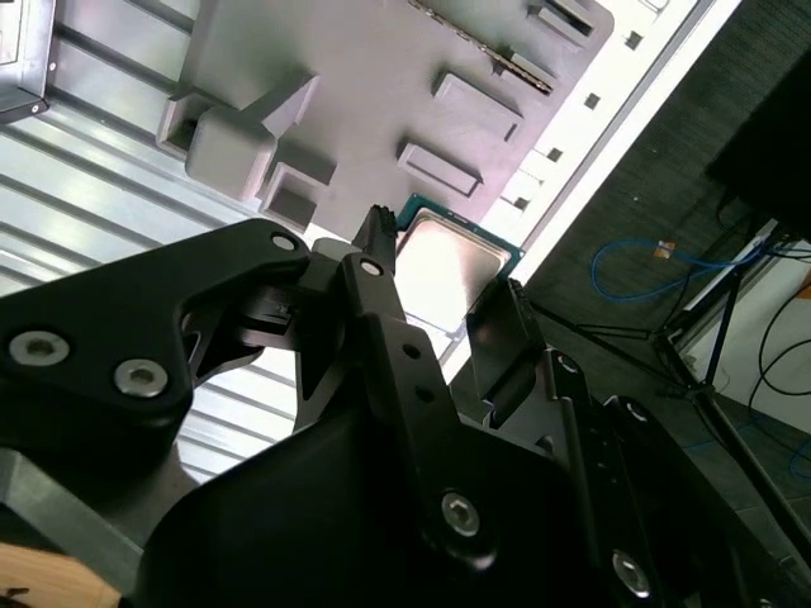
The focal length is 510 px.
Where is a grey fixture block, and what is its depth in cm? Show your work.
Position in the image: (458, 94)
Opposite edges: (438, 82), (516, 130)
Span in pixels = √((516 - 438)² + (130 - 82)²) = 92 px
Physical span ≈ 5.7 cm
Distance = focal length · physical span / span in pixels = 510 · 5.7 / 92 = 31.6 cm
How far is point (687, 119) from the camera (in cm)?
113.8
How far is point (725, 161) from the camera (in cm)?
117.6
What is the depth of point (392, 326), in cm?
9.4
